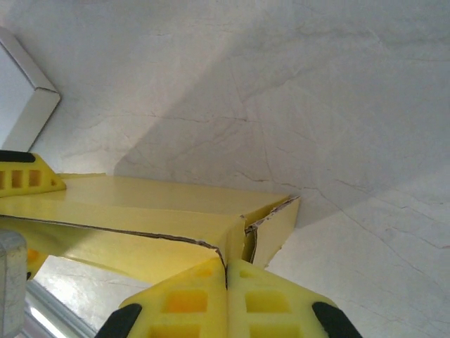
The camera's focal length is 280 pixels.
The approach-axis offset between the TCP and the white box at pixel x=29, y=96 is 0.24 meters.
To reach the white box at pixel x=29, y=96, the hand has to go left.
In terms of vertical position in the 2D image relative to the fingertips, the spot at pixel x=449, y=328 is further down.
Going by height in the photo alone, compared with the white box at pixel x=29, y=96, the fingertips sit lower.
